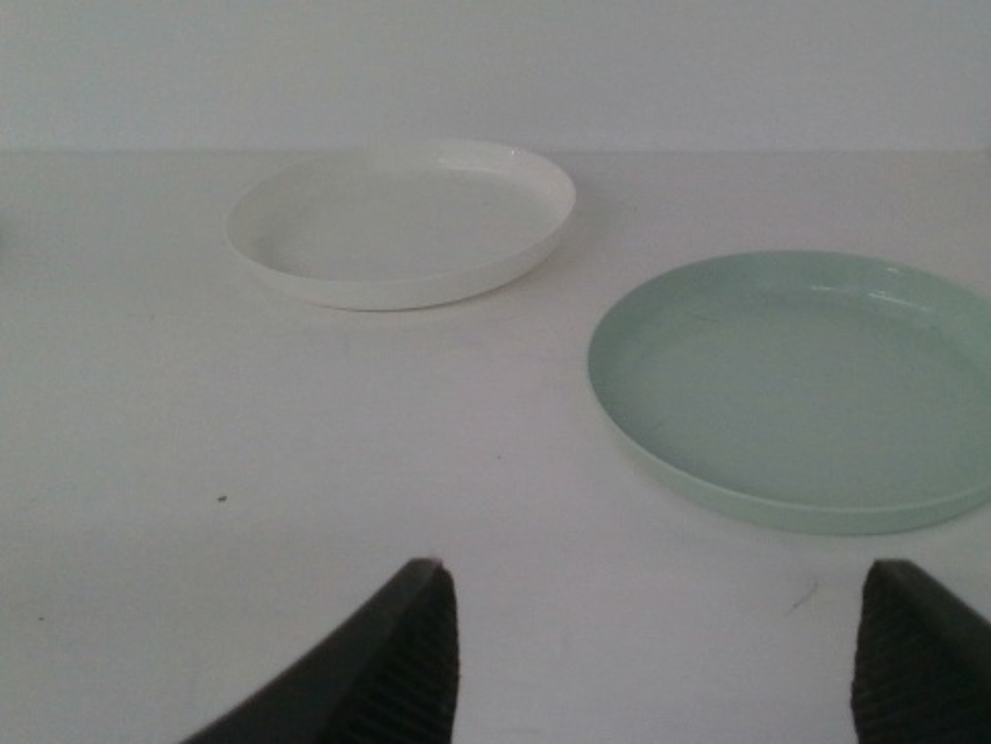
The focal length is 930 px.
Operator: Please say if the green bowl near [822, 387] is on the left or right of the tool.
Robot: right
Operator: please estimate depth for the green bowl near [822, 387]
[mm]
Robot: 401 millimeters
